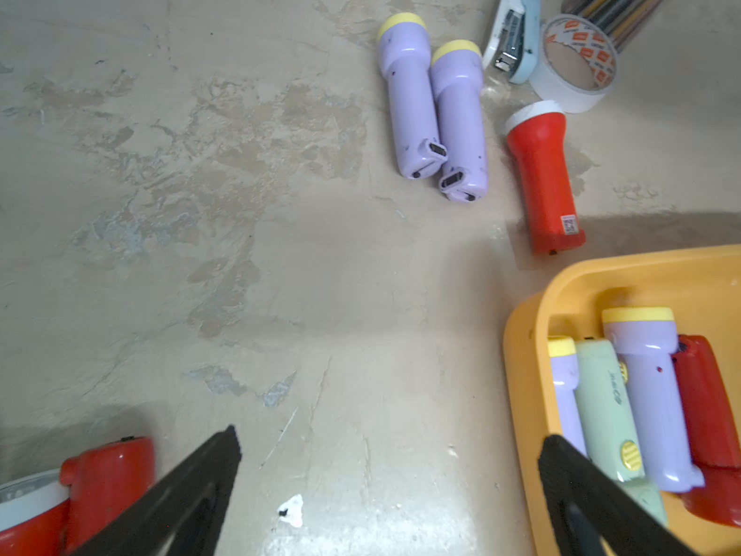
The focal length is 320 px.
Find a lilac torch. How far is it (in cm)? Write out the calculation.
Location: (404, 44)
Endpoints: (389, 99), (431, 92)
Span in pixels = sqrt((431 - 389)^2 + (99 - 92)^2) = 43 px
Actual span ≈ 3.5 cm
Depth = focal length * actual span / span in pixels = 320 * 3.5 / 43 = 26.0 cm
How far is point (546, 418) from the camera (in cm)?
17.8
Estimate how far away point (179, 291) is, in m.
0.225
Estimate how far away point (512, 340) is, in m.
0.226
